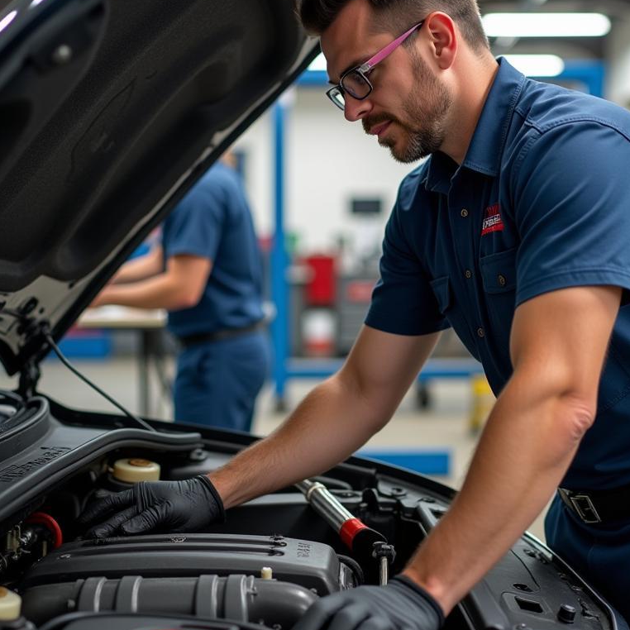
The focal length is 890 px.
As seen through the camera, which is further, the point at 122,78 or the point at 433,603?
the point at 122,78

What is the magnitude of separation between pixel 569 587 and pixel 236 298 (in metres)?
1.79

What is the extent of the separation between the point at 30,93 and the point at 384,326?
0.74m

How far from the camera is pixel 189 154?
156 centimetres

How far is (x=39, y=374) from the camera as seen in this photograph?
1641mm

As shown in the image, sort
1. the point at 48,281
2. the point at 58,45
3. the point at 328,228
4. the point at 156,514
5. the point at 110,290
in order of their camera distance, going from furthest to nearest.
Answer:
1. the point at 328,228
2. the point at 110,290
3. the point at 48,281
4. the point at 156,514
5. the point at 58,45

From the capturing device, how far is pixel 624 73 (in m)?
10.9

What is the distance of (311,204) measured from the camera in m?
13.2

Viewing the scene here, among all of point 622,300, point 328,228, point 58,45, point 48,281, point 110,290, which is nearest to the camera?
point 58,45

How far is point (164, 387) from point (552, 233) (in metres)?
4.13

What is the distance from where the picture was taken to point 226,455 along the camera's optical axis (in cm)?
164

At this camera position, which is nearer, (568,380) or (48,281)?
(568,380)

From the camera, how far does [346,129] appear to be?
13.0m

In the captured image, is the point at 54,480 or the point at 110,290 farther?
the point at 110,290

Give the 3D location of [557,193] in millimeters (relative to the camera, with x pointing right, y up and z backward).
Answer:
(291, 146, -1054)

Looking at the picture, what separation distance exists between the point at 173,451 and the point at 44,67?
83cm

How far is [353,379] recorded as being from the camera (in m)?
1.49

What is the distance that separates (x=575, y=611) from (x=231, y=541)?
44 cm

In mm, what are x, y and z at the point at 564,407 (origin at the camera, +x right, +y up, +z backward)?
(271, -100, -966)

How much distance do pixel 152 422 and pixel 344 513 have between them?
56 centimetres

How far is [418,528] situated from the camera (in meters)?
1.36

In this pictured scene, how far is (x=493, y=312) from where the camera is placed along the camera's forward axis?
1.27 meters

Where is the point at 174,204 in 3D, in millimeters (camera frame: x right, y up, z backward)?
(-255, 201, -1614)
